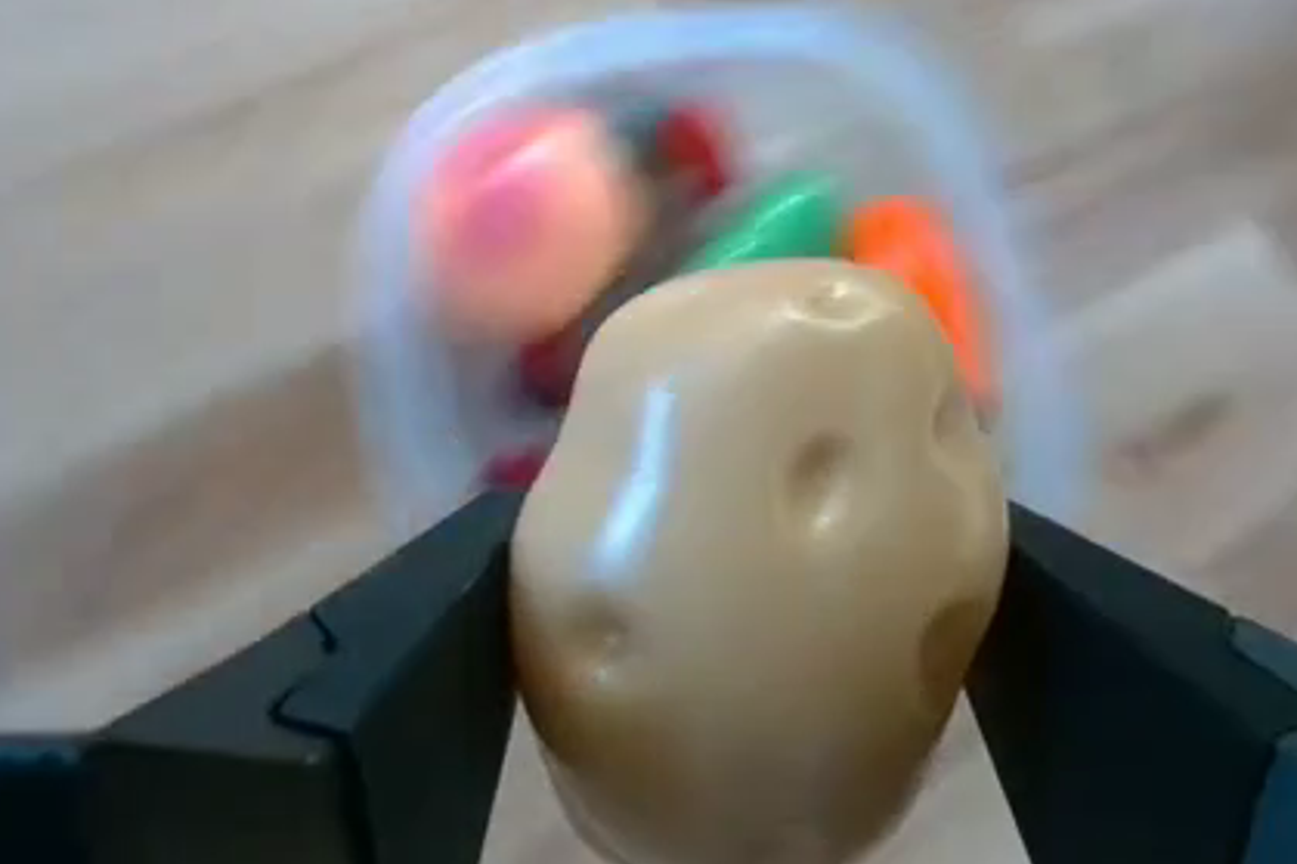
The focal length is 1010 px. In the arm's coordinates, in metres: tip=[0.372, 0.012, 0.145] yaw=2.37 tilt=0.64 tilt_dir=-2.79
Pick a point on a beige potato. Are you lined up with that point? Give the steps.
Beige potato: at (756, 558)
Where the gripper would land, going straight down: (757, 540)
Error right in the image ≈ -0.011 m
Error up in the image ≈ -0.003 m
Image right, in the arm's axes = (cos(yaw), sin(yaw)) = (cos(2.37), sin(2.37)) = (-0.717, 0.697)
Image up, in the arm's axes = (-sin(yaw), cos(yaw)) = (-0.697, -0.717)
Move = error right · image right + error up · image up = -0.011 · (-0.717, 0.697) + (-0.003) · (-0.697, -0.717) = (0.010, -0.006) m
New position = tip + move = (0.372, 0.012) + (0.010, -0.006) = (0.382, 0.006) m
Distance to move = √(0.010² + (-0.006)²) = 0.012 m
Lined up (within 0.02 m)? 0.012 < 0.02, so yes
